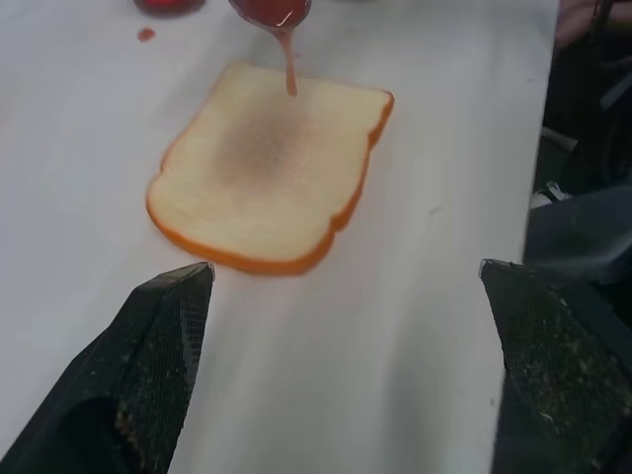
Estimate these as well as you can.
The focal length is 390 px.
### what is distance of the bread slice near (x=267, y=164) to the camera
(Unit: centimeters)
20.9cm.

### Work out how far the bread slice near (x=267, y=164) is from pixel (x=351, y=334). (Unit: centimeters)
Estimated: 10.0cm.

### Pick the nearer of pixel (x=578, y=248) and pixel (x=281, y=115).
That would be pixel (x=281, y=115).

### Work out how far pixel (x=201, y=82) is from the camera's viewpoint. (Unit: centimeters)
Depth: 25.6cm.

